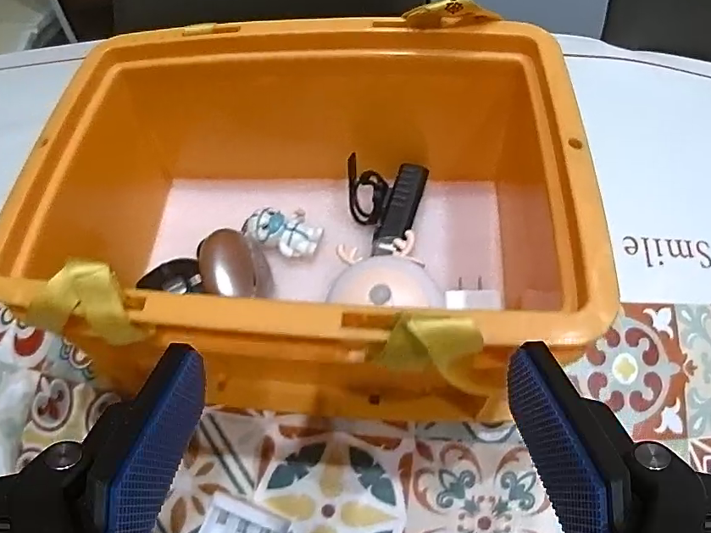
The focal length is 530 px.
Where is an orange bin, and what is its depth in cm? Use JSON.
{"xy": [160, 117], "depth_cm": 34.8}
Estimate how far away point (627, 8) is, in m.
0.46
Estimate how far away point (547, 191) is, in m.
0.23
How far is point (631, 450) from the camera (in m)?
0.07
